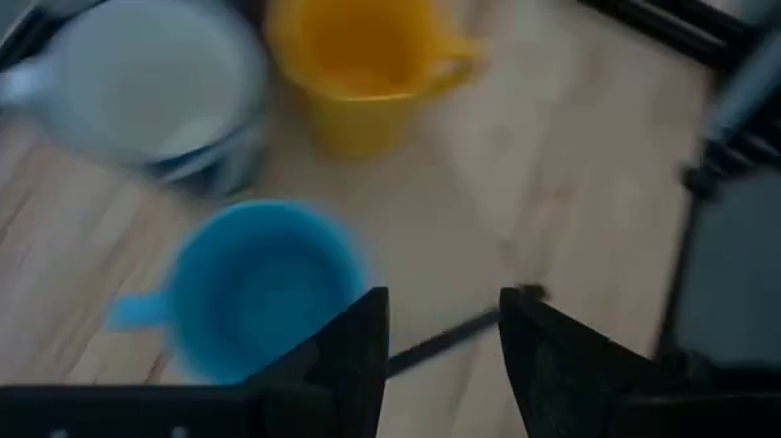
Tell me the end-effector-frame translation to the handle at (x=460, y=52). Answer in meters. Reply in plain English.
To touch the handle at (x=460, y=52), the robot must shift its gripper 0.017m right, 0.074m up and 0.170m forward.
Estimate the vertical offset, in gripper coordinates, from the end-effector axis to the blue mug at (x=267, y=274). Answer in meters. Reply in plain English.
The up/down offset of the blue mug at (x=267, y=274) from the tool axis, in the tool frame, is 0.045m down.
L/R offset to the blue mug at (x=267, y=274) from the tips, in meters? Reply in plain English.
The lateral offset of the blue mug at (x=267, y=274) from the gripper fingertips is 0.092m left.
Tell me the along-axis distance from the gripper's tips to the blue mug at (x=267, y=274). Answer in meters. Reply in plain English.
The approach-axis offset between the TCP and the blue mug at (x=267, y=274) is 0.118m.
